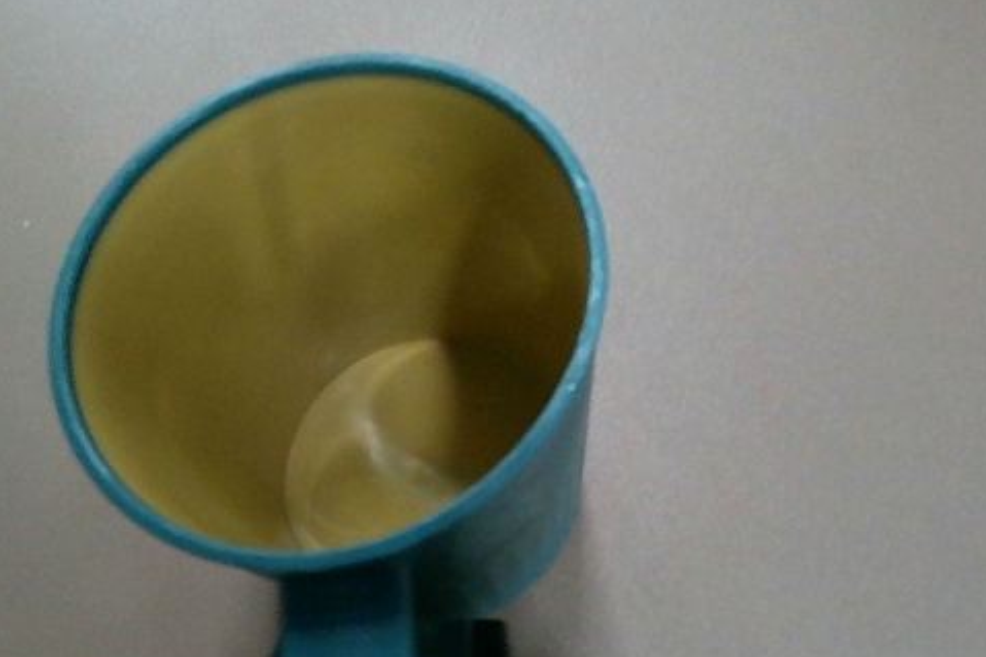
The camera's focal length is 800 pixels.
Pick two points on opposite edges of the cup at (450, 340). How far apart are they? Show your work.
Actual size: about 7.1 cm
Opposite edges: (170, 540), (602, 232)
Size in pixels = sqrt((602 - 170)^2 + (540 - 232)^2) = 531 px
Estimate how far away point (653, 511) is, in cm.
18.8
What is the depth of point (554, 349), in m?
0.182
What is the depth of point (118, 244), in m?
0.124
